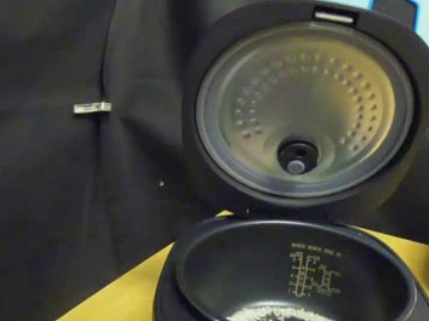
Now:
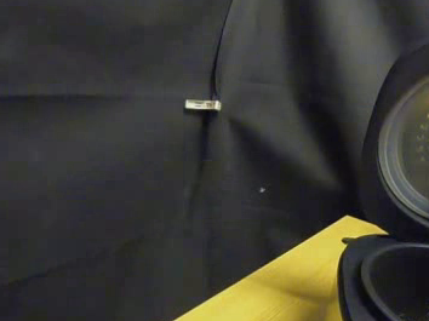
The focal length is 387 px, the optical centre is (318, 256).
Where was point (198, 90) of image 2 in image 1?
[87, 94]
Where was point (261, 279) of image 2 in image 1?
[142, 272]
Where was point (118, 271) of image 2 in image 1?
[30, 280]
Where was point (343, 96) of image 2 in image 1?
hidden
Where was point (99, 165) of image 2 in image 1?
out of view
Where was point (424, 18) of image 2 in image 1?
out of view
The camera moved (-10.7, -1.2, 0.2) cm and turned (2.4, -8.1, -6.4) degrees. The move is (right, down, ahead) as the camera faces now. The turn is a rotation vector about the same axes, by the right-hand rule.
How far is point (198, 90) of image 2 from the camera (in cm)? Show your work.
Same point in image 1: (87, 94)
Lens distortion: too large to triangulate
Depth ≈ 80.6 cm
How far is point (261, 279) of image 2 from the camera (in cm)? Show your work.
Same point in image 1: (142, 272)
Lens distortion: too large to triangulate
Depth ≈ 58.7 cm
